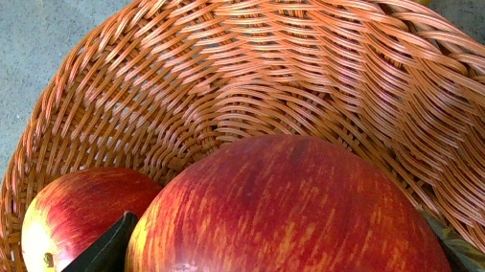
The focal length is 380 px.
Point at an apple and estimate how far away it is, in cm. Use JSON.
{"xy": [280, 257], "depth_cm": 6.4}
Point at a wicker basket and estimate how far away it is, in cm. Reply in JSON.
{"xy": [237, 49], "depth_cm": 21.3}
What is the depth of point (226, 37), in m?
0.207
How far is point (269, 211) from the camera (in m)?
0.068
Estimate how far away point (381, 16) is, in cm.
14.1
